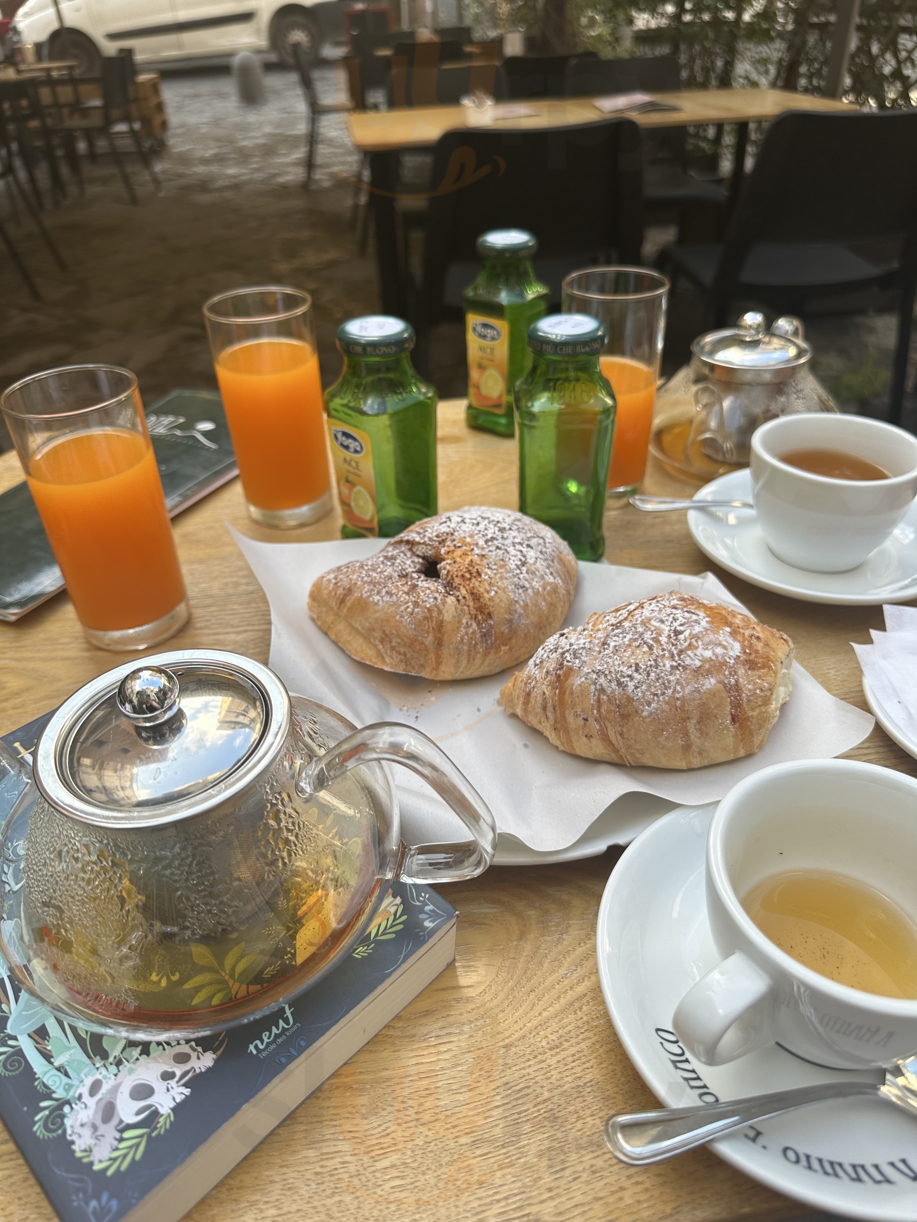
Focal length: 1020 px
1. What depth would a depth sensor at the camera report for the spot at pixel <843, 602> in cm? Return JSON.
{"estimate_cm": 51.2}
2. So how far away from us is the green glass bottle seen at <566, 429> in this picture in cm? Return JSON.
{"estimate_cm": 55.1}
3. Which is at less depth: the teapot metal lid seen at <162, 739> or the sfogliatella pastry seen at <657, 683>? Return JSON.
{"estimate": "teapot metal lid"}
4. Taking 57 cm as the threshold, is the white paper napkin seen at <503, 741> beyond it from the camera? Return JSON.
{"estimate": false}
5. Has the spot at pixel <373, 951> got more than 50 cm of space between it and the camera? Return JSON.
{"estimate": false}
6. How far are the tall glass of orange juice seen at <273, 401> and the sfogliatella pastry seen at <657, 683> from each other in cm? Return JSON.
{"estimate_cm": 29.2}
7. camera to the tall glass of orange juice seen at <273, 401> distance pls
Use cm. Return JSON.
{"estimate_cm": 58.7}
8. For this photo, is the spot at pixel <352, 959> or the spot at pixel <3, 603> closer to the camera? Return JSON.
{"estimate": "spot at pixel <352, 959>"}
